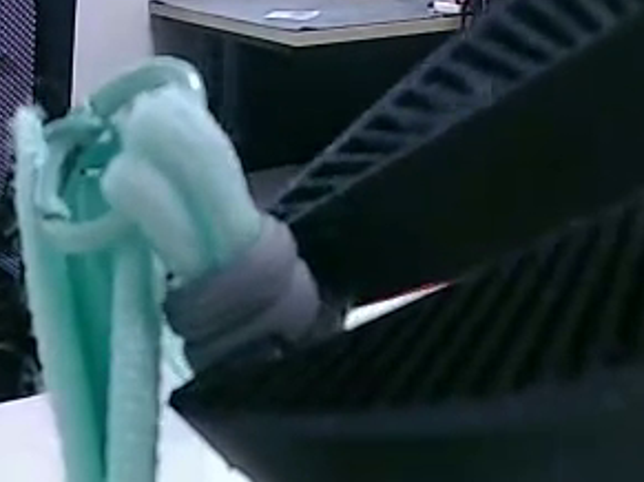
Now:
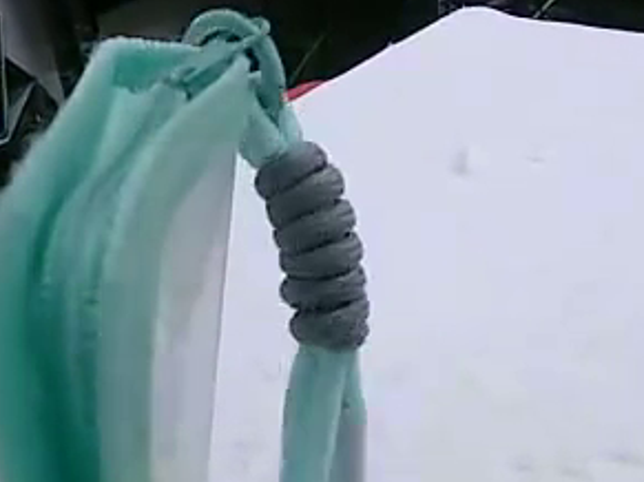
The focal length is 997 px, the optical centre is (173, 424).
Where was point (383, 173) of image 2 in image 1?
hidden
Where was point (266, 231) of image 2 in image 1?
hidden
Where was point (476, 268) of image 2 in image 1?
out of view
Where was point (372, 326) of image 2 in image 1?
out of view
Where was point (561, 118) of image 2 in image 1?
out of view
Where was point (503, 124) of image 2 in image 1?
out of view
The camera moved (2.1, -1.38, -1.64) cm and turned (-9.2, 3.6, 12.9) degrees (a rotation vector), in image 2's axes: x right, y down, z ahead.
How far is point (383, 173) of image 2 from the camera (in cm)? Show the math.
Match in image 1: hidden, so can't triangulate
Depth: about 53.5 cm
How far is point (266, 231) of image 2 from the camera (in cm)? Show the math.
Match in image 1: hidden, so can't triangulate
Depth: about 51.1 cm
